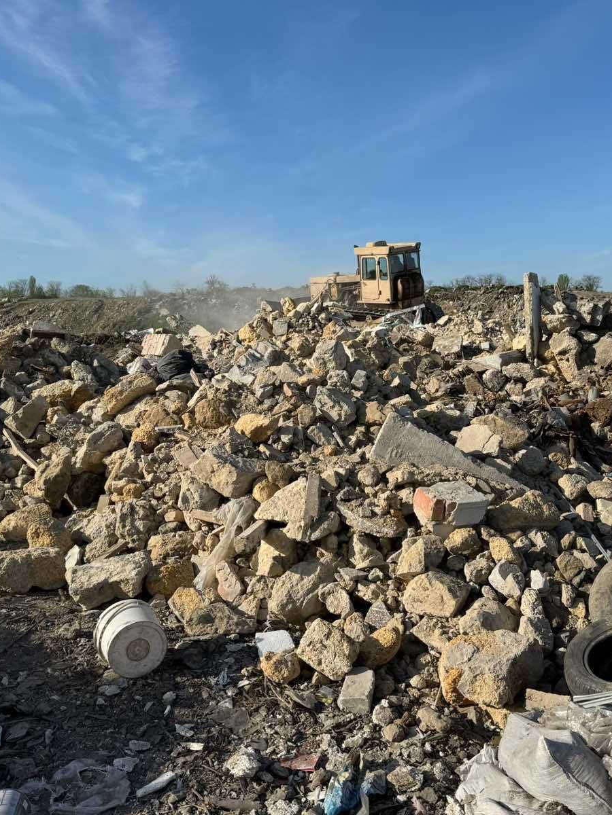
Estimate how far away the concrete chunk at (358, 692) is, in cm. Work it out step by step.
Endpoints: (357, 668), (357, 715)
Physical size ≈ 28.5 cm
Apparent size = 715 - 668 = 47 px
Focal length ≈ 660 px
Distance from the camera = focal length * physical size / apparent size = 660 * 28.5 / 47 = 400.2 cm
